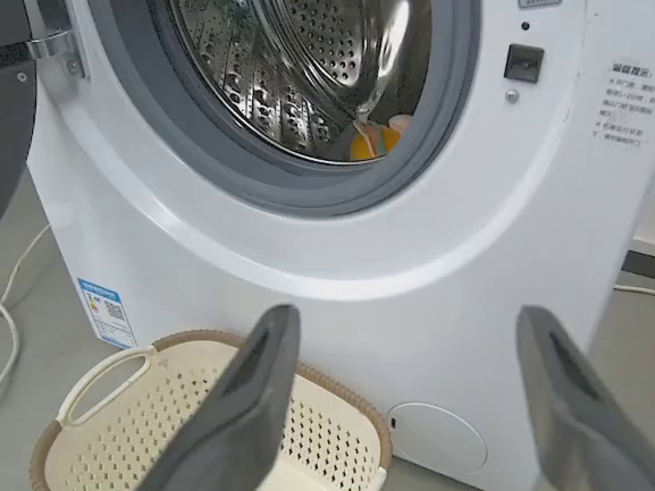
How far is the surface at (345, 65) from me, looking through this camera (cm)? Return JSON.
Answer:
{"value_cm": 83.7}
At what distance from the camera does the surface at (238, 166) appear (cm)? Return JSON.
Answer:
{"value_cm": 54.7}
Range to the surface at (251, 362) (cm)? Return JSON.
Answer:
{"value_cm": 9.7}
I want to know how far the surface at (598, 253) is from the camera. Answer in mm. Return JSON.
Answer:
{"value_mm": 375}
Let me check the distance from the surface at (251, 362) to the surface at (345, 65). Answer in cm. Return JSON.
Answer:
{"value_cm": 79.3}
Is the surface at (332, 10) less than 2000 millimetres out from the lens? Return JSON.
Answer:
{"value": true}
